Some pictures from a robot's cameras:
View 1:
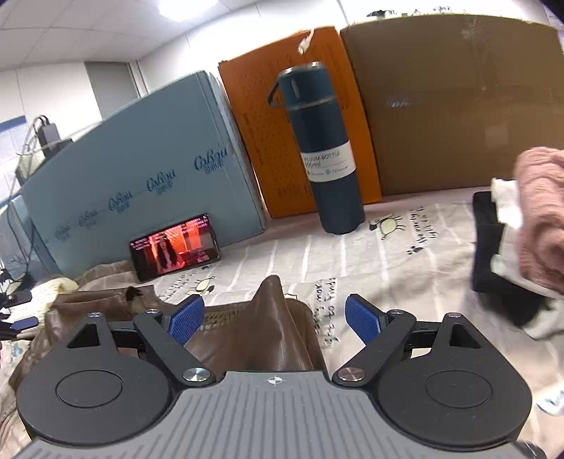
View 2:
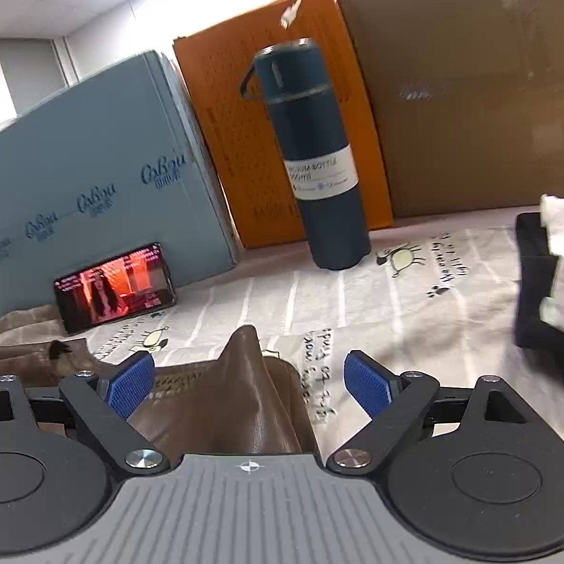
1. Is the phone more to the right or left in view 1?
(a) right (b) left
b
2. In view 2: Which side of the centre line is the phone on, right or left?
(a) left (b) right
a
